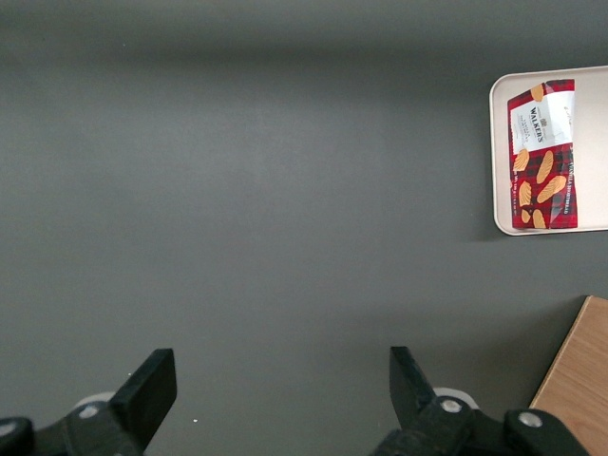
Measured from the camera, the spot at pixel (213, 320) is 26in away.
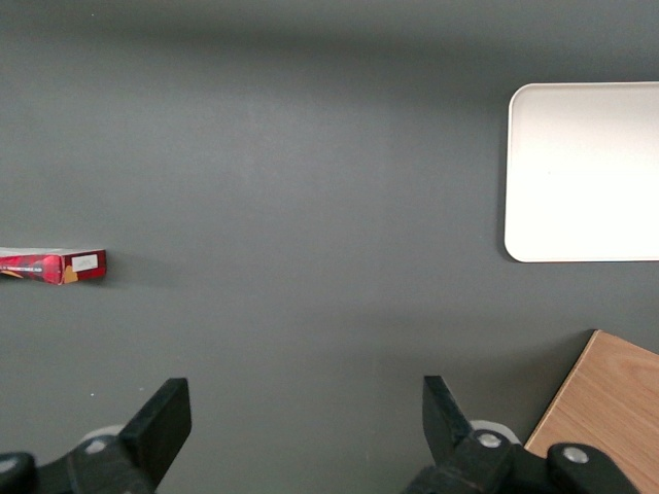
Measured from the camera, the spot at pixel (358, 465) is 26in away.
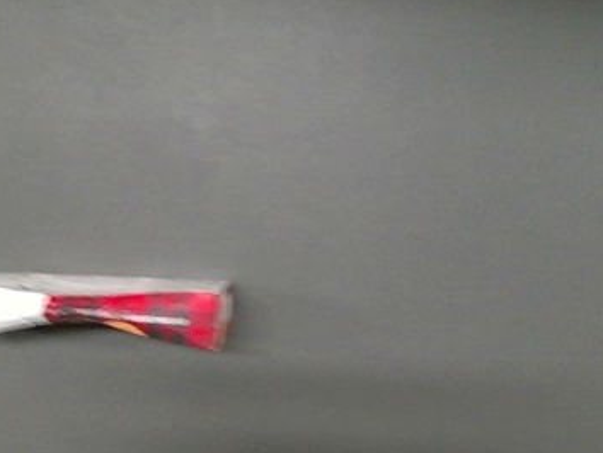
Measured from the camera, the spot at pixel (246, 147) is 22in away.
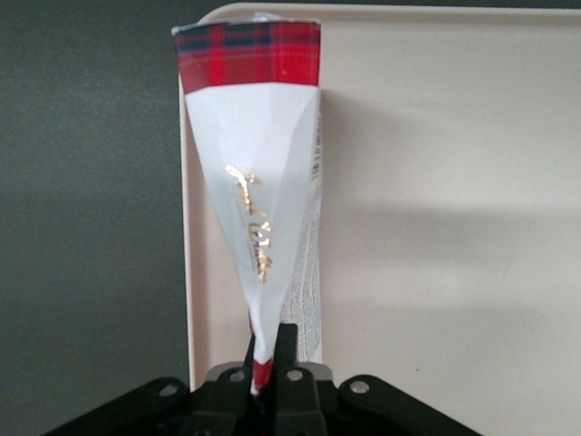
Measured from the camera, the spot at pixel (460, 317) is 9in away.
